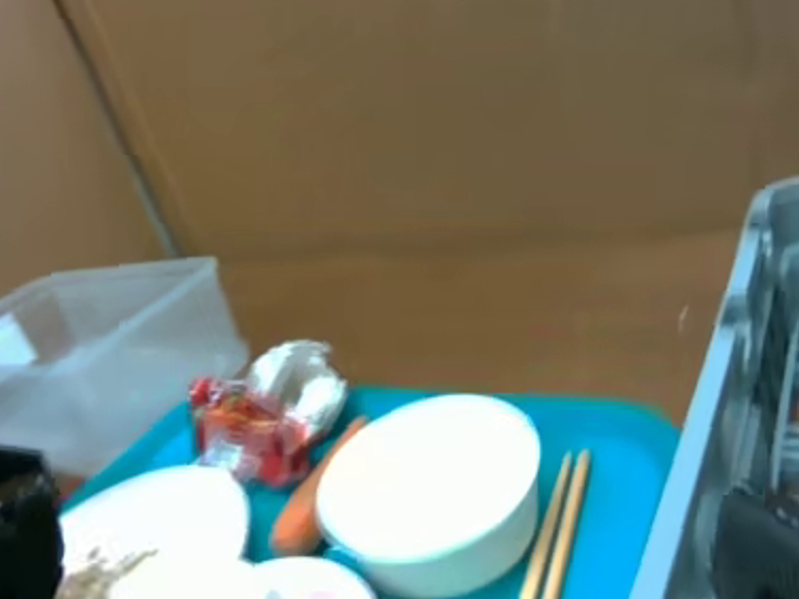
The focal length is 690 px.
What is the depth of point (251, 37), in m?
0.795
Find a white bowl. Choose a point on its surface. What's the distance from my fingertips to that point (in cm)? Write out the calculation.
Where the fingertips would meet: at (383, 515), depth ≈ 9.5 cm
White bowl: at (426, 495), depth ≈ 35.7 cm
Ahead = object depth − fingertip depth = 35.7 − 9.5 = 26.2 cm
Right of the fingertips ≈ 2.2 cm
Down from the fingertips ≈ 8.6 cm
Total distance = √(ahead² + right² + down²) = √(26.2² + 2.2² + 8.6²) = 27.7 cm
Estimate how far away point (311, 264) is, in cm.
88.0
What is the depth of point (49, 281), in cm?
80.7
